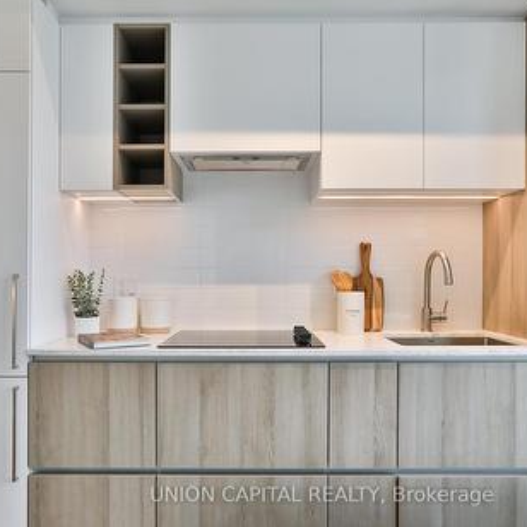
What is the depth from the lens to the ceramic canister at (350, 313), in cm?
236.7
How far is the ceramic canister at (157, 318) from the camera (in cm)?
235.7
